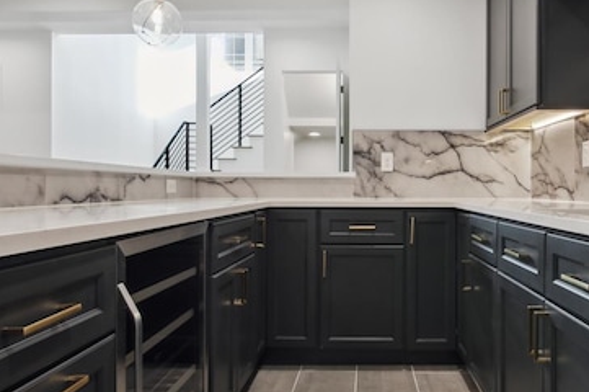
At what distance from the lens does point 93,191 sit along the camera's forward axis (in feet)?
6.99

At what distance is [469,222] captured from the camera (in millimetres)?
2261

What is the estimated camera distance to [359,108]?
9.91 feet

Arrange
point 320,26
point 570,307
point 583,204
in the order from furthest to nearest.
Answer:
point 320,26, point 583,204, point 570,307

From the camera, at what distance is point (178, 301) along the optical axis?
1490 millimetres

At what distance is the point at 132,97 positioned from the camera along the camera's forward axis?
863 centimetres

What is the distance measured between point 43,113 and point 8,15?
1.41 m

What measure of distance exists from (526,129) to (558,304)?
6.62 feet

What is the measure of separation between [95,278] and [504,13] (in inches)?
98.6

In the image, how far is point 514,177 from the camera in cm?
297

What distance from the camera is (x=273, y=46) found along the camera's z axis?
18.1 ft

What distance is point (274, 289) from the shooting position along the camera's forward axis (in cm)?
264

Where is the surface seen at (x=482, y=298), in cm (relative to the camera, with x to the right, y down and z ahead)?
(81, 44, 199)

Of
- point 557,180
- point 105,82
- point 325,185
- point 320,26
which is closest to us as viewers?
point 557,180

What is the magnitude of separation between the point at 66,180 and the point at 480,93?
237 cm

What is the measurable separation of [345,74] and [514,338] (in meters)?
4.61

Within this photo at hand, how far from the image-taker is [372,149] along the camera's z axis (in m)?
3.08

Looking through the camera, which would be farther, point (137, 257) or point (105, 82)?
point (105, 82)

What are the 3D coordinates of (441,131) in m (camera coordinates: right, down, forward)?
(0.96, -0.42, 3.03)

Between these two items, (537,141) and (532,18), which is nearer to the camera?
(532,18)

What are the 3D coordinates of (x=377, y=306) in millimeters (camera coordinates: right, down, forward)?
(463, 600, 2570)

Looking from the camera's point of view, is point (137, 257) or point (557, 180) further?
point (557, 180)

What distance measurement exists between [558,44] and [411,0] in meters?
1.13
